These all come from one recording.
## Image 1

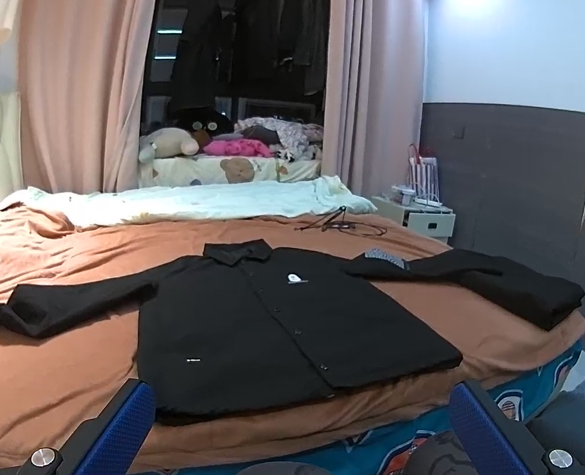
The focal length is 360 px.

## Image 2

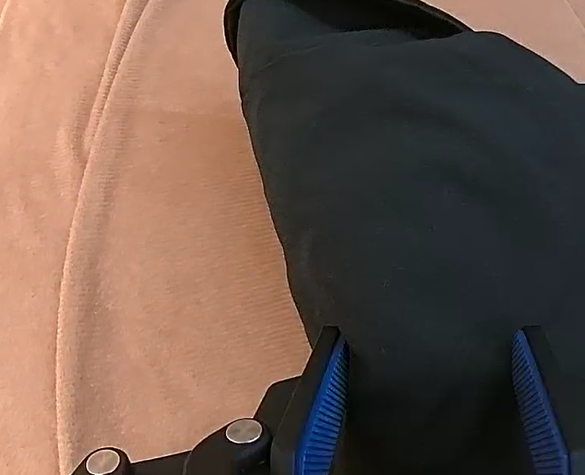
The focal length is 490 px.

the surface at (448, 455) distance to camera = 0.11 meters
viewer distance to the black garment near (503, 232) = 0.13 meters
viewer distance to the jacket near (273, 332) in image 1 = 0.55 meters
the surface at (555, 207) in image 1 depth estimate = 1.46 meters
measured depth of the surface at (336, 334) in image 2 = 0.11 meters
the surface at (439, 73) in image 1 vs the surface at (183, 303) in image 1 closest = the surface at (183, 303) in image 1
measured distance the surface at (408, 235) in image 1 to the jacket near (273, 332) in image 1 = 0.90 meters
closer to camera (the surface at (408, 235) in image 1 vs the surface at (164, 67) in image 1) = the surface at (408, 235) in image 1
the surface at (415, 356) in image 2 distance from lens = 0.11 meters
